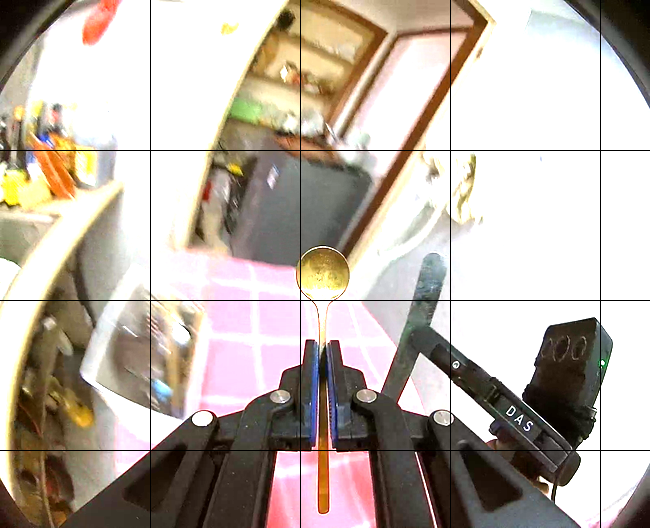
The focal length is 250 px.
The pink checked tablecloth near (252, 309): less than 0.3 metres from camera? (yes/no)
no

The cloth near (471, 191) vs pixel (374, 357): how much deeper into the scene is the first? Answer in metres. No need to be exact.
0.19 metres

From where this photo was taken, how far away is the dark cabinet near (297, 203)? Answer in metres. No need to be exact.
1.19 metres

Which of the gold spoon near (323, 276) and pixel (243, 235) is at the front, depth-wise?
the gold spoon near (323, 276)

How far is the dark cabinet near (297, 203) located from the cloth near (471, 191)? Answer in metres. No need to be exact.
0.81 metres

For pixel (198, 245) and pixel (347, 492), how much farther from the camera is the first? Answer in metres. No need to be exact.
1.38 metres

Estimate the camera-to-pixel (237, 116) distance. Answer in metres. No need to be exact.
1.39 metres

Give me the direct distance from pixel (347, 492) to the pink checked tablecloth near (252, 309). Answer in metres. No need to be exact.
0.33 metres

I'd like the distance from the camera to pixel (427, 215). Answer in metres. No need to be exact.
0.86 metres

